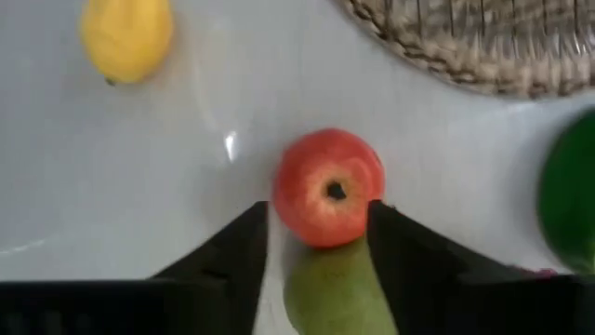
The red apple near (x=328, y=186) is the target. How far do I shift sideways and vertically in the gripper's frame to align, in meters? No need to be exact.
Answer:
Go 0.01 meters to the right and 0.02 meters down.
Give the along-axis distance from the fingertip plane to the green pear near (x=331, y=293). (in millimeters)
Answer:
Looks like 36 millimeters.
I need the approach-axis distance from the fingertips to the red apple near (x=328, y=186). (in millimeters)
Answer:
The red apple near (x=328, y=186) is 74 millimeters ahead.
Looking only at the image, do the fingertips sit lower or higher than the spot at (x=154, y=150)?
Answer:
In the image, the fingertips appear lower than the spot at (x=154, y=150).
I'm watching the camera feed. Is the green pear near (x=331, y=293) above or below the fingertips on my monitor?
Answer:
In the shot, the green pear near (x=331, y=293) is below the fingertips.
